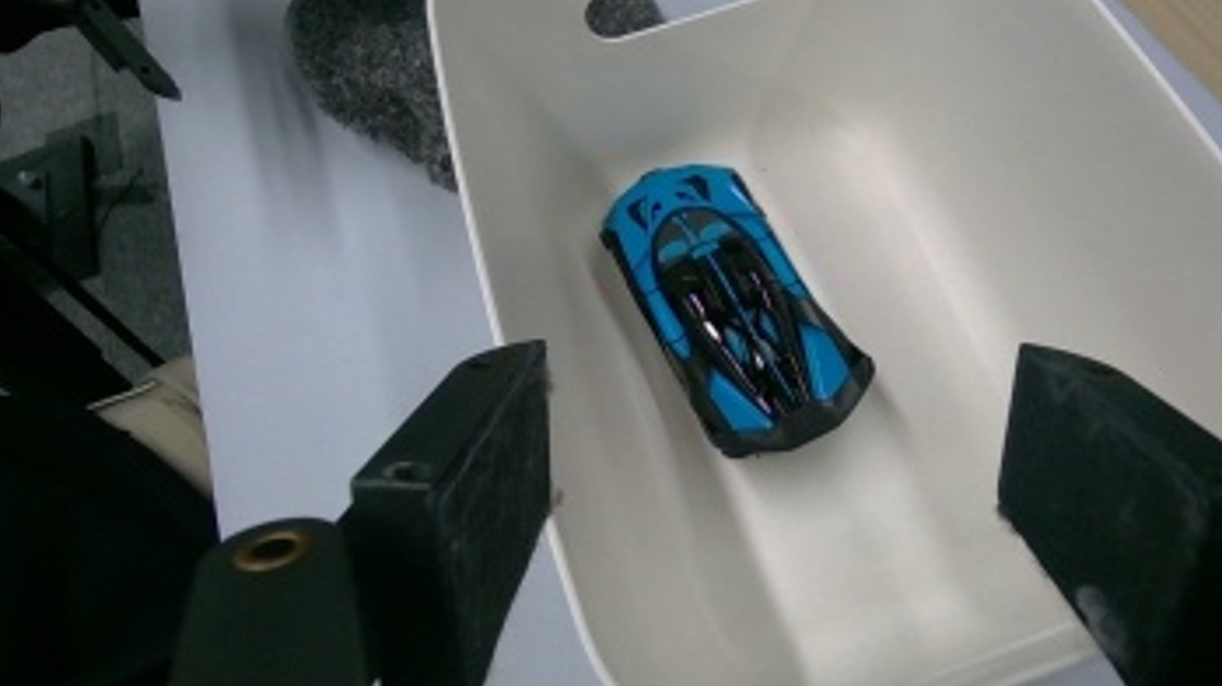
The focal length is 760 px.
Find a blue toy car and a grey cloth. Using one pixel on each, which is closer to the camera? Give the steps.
Blue toy car: at (733, 302), depth ≈ 30.3 cm
Grey cloth: at (372, 64), depth ≈ 35.1 cm
Comparison: 30.3 < 35.1
Answer: blue toy car
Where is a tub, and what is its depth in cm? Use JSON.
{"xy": [1188, 267], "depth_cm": 21.3}
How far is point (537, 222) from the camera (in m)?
0.293
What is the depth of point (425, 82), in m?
0.333
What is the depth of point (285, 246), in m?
0.379
